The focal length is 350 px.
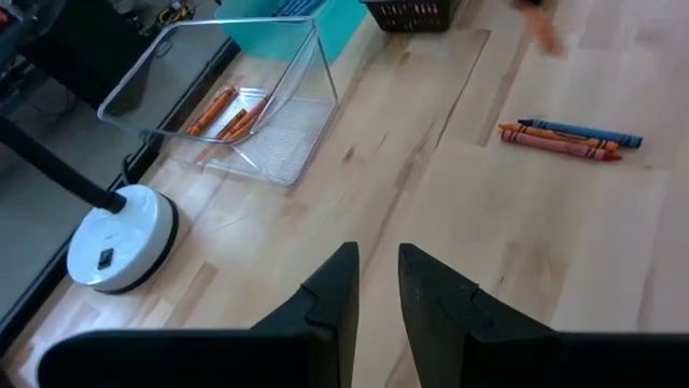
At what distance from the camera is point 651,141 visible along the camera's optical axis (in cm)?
27.4

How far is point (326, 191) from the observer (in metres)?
0.356

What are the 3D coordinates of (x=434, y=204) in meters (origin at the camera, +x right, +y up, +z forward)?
(0.077, -0.006, 0.310)

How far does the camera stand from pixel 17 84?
2397 millimetres

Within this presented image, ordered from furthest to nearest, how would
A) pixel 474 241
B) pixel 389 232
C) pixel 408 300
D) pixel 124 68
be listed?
1. pixel 124 68
2. pixel 389 232
3. pixel 474 241
4. pixel 408 300

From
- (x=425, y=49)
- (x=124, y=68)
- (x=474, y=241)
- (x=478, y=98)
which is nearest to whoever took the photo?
(x=474, y=241)

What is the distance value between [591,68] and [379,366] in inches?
12.87

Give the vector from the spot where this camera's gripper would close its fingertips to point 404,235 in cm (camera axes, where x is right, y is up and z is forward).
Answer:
(3.9, -1.4, 19.6)

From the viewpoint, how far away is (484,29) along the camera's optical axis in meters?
0.391

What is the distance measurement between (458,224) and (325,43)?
0.280 meters

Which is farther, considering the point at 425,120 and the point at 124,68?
the point at 124,68

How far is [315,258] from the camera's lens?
0.324 m

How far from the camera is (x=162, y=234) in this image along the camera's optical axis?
380 mm

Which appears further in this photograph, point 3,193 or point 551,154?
point 3,193

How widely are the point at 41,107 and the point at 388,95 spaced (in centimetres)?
306.3

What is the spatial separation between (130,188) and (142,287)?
124mm

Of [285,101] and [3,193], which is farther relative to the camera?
[3,193]

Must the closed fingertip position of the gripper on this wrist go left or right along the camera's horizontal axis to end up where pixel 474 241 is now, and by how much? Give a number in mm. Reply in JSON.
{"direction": "right", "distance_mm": 93}

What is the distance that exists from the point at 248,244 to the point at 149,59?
0.871ft

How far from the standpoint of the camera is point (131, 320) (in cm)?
35.9

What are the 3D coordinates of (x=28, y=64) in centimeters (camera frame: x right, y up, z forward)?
(-222.2, 92.5, 240.7)

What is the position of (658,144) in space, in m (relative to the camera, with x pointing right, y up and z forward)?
(0.244, 0.041, 0.271)

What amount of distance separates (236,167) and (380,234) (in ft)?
0.671

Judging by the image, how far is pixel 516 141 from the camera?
1.020 ft

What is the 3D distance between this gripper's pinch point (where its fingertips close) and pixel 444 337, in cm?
4.3

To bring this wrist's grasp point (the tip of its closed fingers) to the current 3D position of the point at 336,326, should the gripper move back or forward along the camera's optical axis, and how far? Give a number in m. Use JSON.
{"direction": "back", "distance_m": 0.051}

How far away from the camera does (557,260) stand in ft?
0.841
